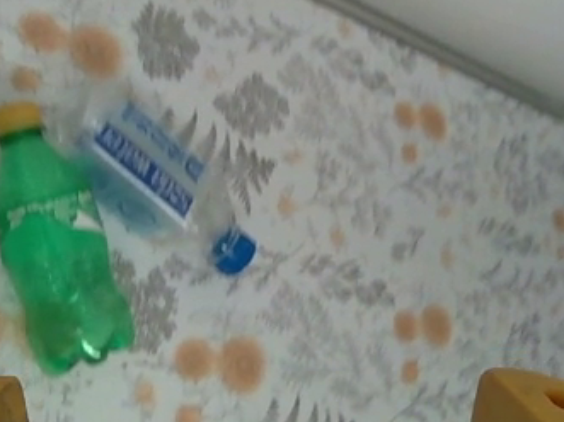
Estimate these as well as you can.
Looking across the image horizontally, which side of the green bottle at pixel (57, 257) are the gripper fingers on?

right

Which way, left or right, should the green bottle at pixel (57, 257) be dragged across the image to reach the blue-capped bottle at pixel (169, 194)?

right

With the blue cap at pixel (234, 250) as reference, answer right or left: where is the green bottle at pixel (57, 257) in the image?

left

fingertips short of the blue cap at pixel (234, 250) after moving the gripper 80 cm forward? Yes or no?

No.

